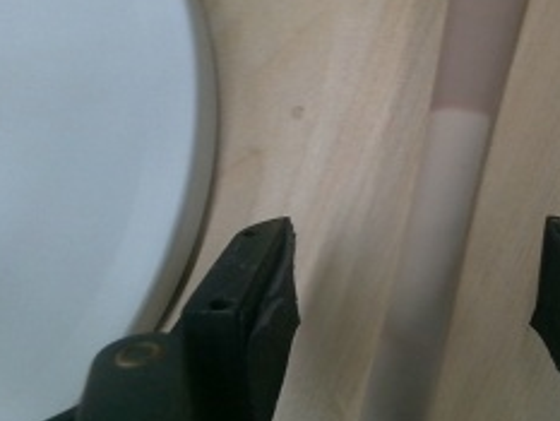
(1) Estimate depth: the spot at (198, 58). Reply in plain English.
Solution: In this image, the depth of the spot at (198, 58) is roughly 5.3 inches.
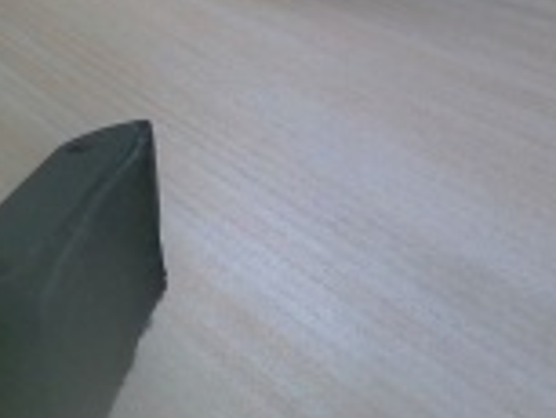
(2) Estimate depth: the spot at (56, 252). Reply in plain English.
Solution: In this image, the depth of the spot at (56, 252) is roughly 2.9 inches.
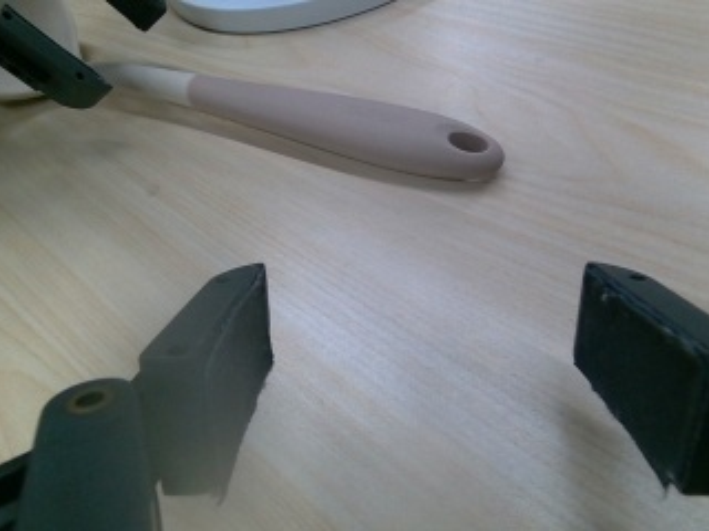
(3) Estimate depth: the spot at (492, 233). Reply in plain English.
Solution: In this image, the depth of the spot at (492, 233) is roughly 5.7 inches.
